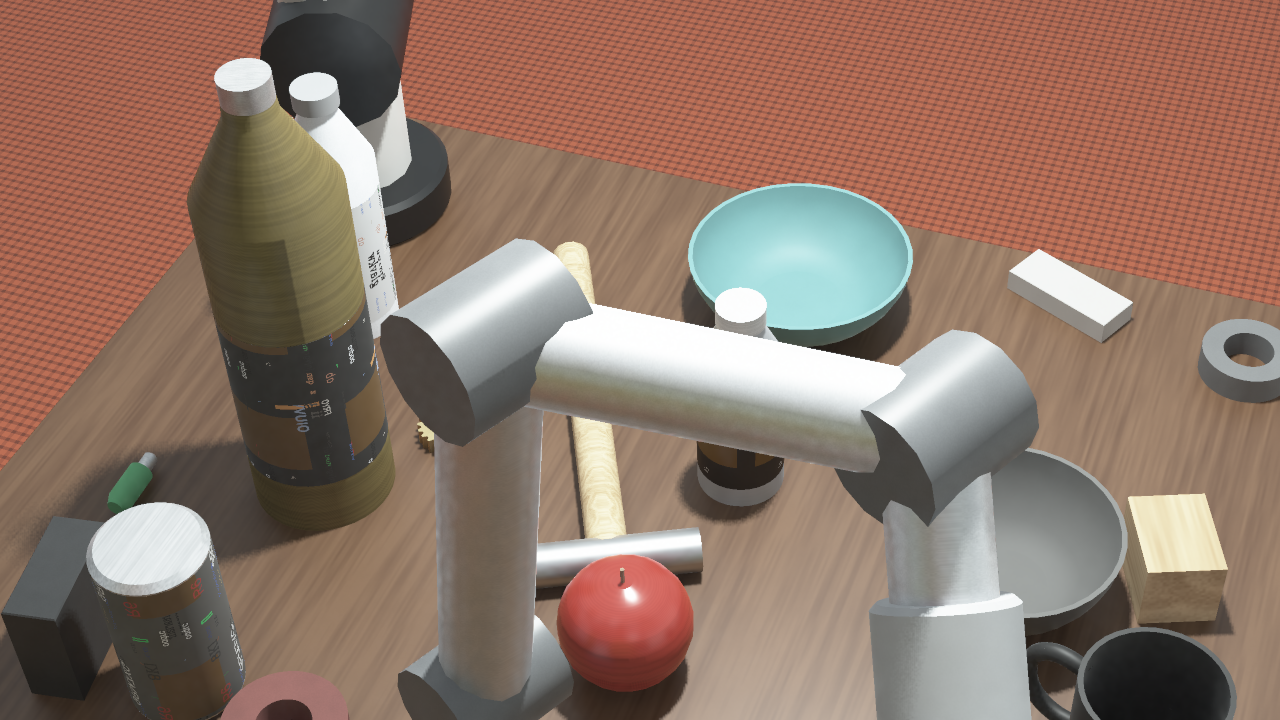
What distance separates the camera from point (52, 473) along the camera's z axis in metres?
1.299

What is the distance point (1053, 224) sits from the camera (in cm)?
264.9

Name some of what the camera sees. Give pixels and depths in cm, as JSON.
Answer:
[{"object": "bowl", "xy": [804, 259], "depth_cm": 141.6}, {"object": "bottle", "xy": [290, 309], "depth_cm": 113.1}]

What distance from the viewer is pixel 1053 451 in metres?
1.283

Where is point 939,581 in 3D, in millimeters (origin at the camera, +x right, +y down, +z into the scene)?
(121, 89, 824)

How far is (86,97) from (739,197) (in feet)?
5.804

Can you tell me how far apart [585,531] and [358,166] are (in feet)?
0.906

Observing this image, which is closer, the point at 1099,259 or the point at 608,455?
the point at 608,455

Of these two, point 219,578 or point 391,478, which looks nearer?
point 219,578

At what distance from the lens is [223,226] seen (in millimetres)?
1097

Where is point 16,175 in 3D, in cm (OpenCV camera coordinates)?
(-85.6, -25.3, 279.9)

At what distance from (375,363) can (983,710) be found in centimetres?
51.7

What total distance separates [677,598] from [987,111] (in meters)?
1.823

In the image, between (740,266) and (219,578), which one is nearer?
(219,578)

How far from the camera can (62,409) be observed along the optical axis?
134.1 cm

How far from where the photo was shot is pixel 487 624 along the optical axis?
0.939m

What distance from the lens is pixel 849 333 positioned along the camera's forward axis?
132.1 centimetres

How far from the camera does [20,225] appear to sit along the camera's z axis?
8.926ft
